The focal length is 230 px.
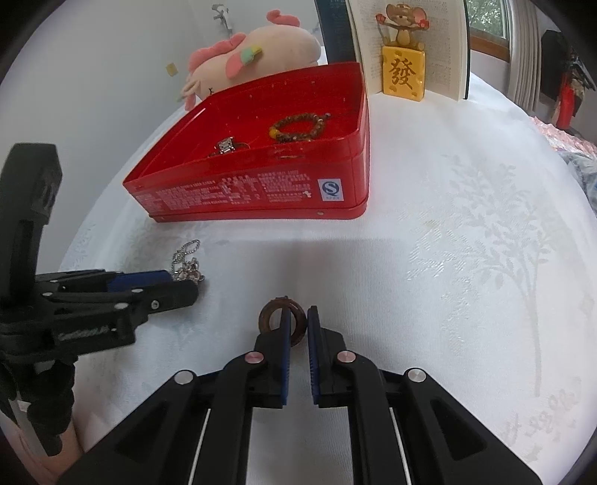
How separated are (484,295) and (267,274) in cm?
14.9

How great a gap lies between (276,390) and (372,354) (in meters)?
0.07

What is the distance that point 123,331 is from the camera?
0.243ft

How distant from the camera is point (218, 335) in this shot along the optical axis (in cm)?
14.3

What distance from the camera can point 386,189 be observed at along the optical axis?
6.79 inches

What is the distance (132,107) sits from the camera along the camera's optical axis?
845 mm

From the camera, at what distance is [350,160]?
123mm

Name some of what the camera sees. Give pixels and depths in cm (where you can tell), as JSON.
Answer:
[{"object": "pink plush toy", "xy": [253, 55]}, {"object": "silver chain", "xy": [185, 265]}, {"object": "red tin", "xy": [261, 194], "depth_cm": 16.3}, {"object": "brown wooden ring", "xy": [282, 317]}, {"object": "metal watch", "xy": [225, 145], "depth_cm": 25.9}, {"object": "yellow mouse figurine", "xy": [402, 70], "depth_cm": 23.6}]

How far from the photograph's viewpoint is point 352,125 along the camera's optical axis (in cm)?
23.9

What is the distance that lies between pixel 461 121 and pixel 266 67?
13.80 inches

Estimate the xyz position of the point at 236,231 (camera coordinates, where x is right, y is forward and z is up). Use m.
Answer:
(-0.052, 0.191, 0.020)

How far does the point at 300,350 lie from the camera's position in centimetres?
12.5

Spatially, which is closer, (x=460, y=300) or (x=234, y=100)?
(x=460, y=300)

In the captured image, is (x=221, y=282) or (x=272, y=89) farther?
(x=272, y=89)

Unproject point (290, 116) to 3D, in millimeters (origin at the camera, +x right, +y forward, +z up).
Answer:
(-9, 273, 189)

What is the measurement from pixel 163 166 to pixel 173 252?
134 millimetres

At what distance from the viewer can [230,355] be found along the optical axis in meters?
0.13

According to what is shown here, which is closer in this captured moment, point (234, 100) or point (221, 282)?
point (221, 282)
